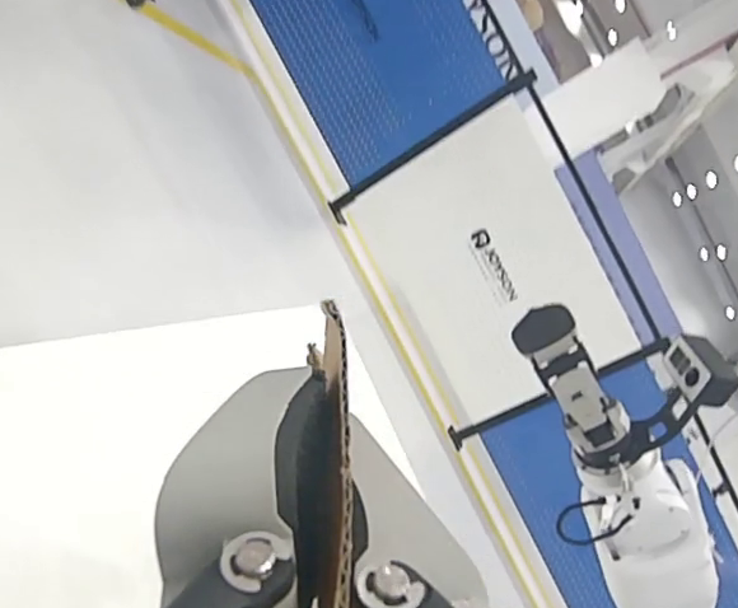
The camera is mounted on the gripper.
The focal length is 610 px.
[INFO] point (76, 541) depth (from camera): 32 cm
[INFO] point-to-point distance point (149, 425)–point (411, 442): 239 cm
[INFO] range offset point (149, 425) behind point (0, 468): 12 cm
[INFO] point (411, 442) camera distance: 273 cm
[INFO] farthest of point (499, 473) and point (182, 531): point (499, 473)
